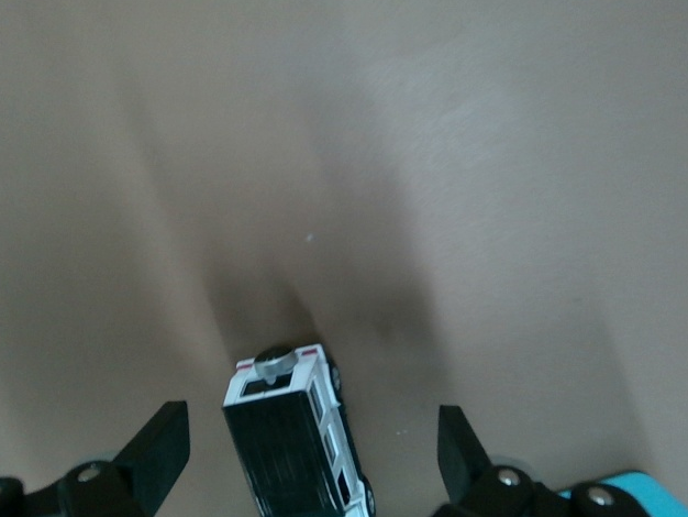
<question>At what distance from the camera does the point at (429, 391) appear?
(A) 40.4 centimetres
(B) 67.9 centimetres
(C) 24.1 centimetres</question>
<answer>C</answer>
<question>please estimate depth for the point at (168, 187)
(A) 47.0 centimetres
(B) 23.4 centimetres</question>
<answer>B</answer>
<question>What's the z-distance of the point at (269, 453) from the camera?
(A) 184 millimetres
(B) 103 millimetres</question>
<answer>A</answer>
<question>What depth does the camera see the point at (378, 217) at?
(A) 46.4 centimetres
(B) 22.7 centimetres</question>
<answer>B</answer>
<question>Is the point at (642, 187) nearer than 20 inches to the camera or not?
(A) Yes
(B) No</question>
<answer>A</answer>
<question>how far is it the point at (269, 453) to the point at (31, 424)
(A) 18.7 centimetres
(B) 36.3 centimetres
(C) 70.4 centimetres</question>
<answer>A</answer>
